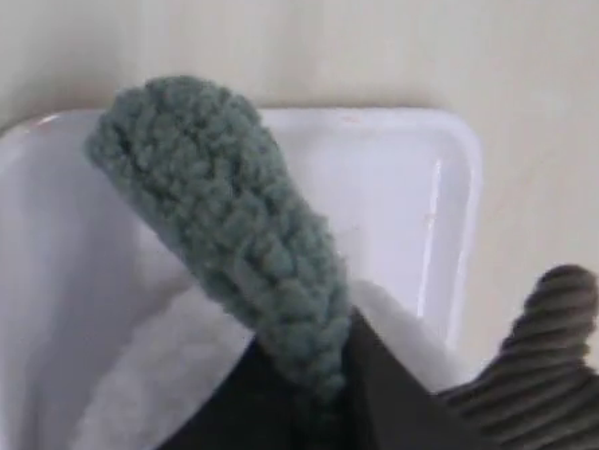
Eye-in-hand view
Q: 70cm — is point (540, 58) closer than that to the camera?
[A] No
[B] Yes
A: B
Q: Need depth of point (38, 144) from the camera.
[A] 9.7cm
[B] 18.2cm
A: B
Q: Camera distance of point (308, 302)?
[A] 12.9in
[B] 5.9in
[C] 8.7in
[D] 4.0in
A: D
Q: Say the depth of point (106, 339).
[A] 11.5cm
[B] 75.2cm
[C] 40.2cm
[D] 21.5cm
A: D
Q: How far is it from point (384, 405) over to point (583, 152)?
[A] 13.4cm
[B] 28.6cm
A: B
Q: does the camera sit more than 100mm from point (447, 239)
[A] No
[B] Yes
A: B
